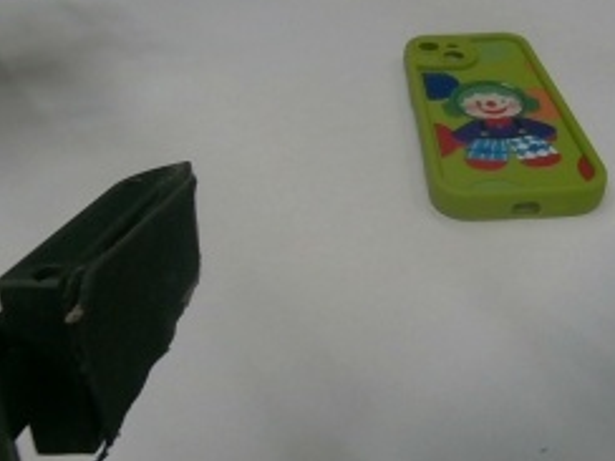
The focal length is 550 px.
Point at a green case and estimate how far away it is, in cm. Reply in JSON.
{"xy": [512, 167], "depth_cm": 24.1}
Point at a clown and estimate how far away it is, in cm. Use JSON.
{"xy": [502, 134], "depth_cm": 26.0}
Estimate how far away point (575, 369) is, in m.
0.176
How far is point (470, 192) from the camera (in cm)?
22.9
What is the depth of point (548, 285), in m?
0.202
